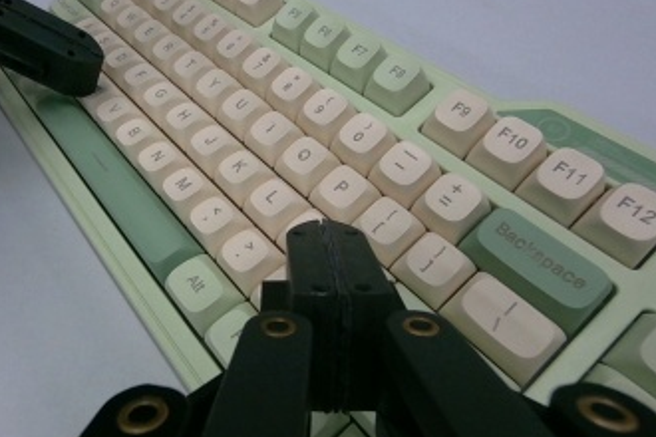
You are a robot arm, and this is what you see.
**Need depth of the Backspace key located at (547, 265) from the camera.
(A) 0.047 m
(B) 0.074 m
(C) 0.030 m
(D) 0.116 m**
D

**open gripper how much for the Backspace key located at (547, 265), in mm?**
17 mm

